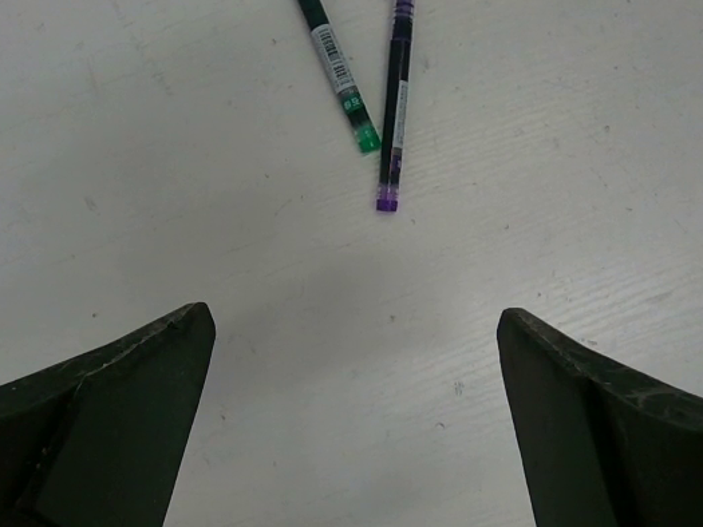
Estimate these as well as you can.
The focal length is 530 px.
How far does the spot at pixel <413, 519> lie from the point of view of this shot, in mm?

248 millimeters.

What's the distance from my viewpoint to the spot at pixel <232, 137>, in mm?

243 millimeters.

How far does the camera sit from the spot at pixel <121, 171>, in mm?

245 millimeters.

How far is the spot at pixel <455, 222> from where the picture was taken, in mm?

241 millimeters.

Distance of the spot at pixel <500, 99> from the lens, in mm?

237 millimeters.

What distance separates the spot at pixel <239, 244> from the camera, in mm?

245 millimeters.

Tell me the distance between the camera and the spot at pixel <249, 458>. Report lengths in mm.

250 millimeters.

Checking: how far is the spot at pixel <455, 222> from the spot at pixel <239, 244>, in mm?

101 millimeters.

